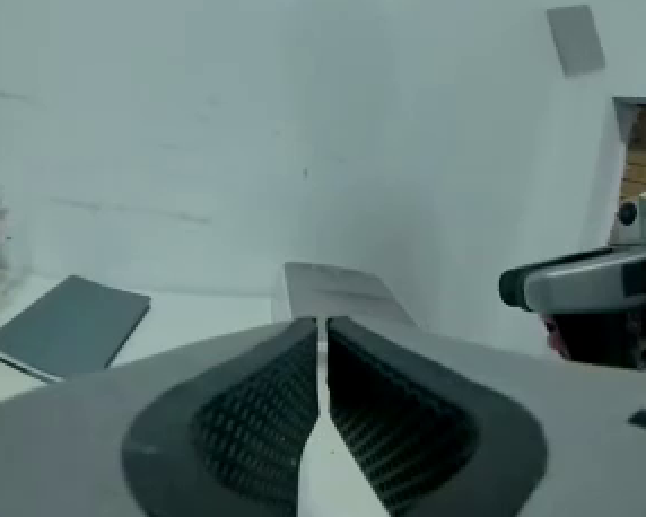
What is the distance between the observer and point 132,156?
49.7cm

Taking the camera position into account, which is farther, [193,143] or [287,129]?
[287,129]

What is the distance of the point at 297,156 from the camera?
2.015 ft

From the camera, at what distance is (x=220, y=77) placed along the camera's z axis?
499mm

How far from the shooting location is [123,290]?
54.5cm

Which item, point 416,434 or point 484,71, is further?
point 484,71

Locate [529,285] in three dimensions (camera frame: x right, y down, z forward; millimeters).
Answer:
(117, 21, 185)

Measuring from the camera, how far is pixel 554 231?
3.202ft

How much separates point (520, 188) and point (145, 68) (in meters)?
1.021

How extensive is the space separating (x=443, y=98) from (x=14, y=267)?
0.937 meters

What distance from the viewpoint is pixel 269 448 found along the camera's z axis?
89mm

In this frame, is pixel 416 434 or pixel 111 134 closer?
pixel 416 434

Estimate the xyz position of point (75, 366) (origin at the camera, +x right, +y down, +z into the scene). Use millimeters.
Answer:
(-290, 147, 370)

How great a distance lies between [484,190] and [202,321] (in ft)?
2.482

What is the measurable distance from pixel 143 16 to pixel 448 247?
0.851m

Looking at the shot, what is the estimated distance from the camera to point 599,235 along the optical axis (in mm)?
977

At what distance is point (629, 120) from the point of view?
862 millimetres

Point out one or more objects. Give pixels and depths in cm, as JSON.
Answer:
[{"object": "dark green notebook", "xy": [68, 326], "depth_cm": 42.1}]
